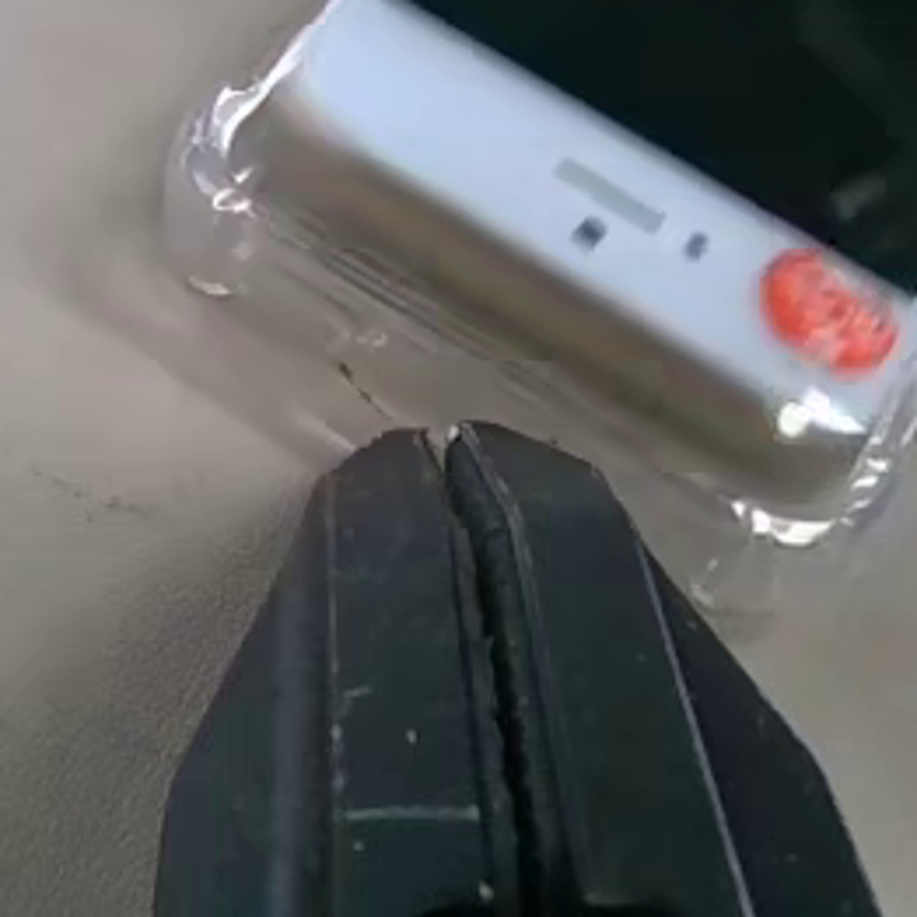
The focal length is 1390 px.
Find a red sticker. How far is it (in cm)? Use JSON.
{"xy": [820, 313], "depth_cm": 10.8}
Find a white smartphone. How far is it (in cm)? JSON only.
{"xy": [680, 85], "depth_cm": 11.8}
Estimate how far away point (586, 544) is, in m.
0.080
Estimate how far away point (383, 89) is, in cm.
11.2
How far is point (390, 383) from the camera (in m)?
0.110
